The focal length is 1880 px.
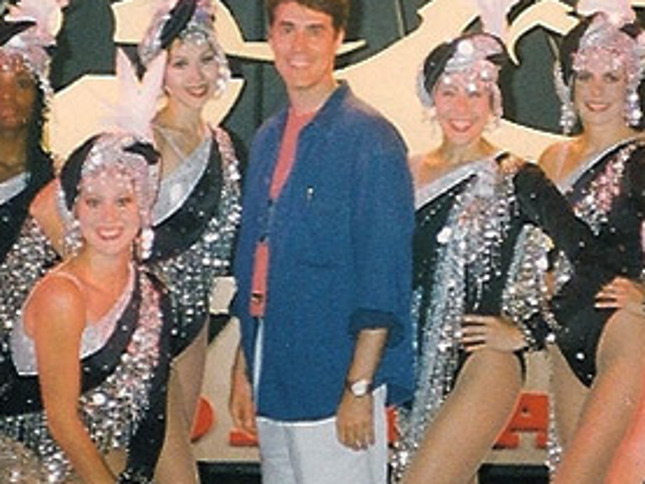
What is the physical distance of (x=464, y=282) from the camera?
417 cm

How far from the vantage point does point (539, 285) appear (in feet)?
13.6

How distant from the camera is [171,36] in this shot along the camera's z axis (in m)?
4.34

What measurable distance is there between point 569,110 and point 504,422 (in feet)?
2.41

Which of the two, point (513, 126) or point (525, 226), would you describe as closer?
point (525, 226)

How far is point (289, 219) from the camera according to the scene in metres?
4.05

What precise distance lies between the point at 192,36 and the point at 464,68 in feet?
2.18

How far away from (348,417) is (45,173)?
94 cm

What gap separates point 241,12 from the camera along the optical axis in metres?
6.03

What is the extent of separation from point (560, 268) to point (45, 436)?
1.19 meters

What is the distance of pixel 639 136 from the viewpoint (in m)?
4.20

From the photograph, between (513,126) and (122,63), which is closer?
(122,63)

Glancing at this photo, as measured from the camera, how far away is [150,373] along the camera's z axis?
12.8 ft

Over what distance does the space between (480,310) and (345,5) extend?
73 centimetres

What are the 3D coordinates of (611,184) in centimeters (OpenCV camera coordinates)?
(64, -13, 414)

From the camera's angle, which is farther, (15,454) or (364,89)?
(364,89)

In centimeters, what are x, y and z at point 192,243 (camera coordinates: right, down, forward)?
(-30, 0, 435)

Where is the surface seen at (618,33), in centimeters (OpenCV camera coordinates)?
(66, -47, 420)

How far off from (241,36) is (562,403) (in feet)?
7.36

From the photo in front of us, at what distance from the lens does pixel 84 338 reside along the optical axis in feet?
12.7

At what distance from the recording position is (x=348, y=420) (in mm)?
3977
